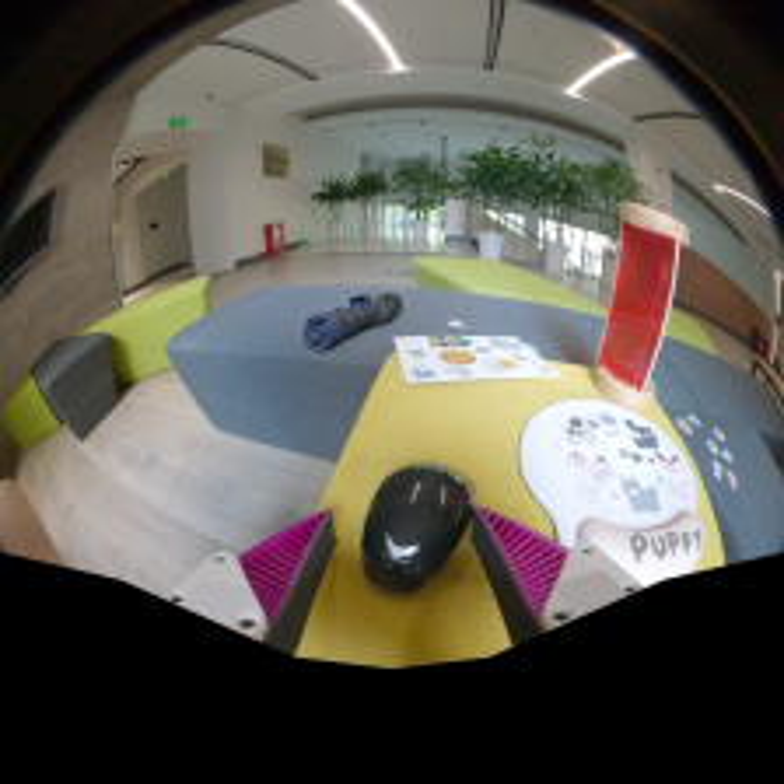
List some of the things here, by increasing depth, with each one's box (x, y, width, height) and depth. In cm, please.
1. black computer mouse: [360, 466, 116, 126]; 15.1 cm
2. white sticker sheet: [396, 336, 164, 49]; 40.6 cm
3. green bench: [413, 256, 305, 101]; 115.7 cm
4. green potted plant: [528, 133, 60, 140]; 286.0 cm
5. green potted plant: [455, 144, 67, 115]; 294.2 cm
6. red fire extinguisher box: [262, 220, 22, 36]; 447.2 cm
7. green potted plant: [392, 154, 56, 84]; 510.7 cm
8. green potted plant: [350, 172, 38, 66]; 526.4 cm
9. green potted plant: [312, 172, 42, 70]; 534.8 cm

